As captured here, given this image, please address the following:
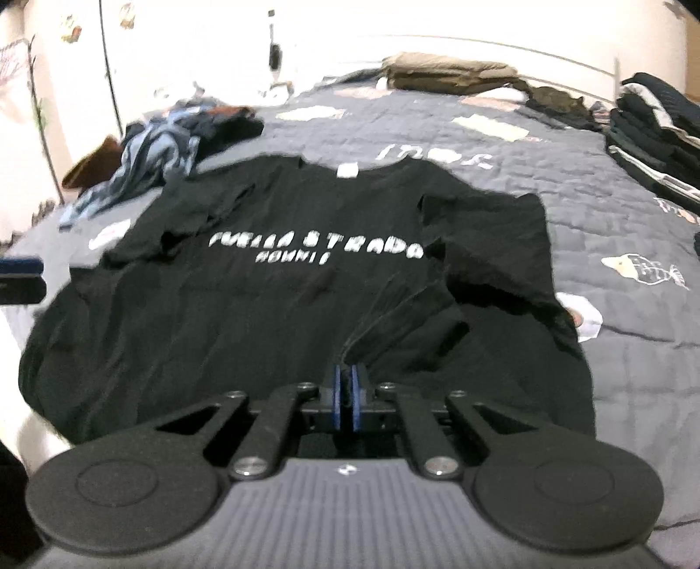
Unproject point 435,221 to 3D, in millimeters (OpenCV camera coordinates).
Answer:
(91, -73, 318)

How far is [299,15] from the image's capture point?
146.1cm

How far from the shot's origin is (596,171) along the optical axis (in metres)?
0.50

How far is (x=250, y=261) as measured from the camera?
285 mm

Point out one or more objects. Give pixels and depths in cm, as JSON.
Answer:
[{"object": "grey quilted bed", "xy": [613, 228], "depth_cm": 33.0}, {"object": "black T-shirt", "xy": [280, 306], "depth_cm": 23.1}]

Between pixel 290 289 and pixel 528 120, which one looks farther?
pixel 528 120

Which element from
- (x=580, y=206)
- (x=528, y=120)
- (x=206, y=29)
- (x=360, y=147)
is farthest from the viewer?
(x=206, y=29)

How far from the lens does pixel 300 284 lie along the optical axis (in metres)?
0.25

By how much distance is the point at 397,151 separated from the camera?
54.1 centimetres

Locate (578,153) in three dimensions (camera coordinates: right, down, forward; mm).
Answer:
(580, -348, 603)

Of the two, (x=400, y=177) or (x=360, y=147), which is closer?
(x=400, y=177)

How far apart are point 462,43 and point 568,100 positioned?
2.207ft

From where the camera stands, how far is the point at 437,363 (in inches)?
7.40

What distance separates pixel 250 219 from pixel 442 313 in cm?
24.6

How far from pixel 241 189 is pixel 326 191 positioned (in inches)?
4.44

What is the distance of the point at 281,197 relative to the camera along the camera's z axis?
387 mm

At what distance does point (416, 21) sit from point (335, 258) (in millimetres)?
1791

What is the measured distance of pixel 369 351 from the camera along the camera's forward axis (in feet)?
0.64
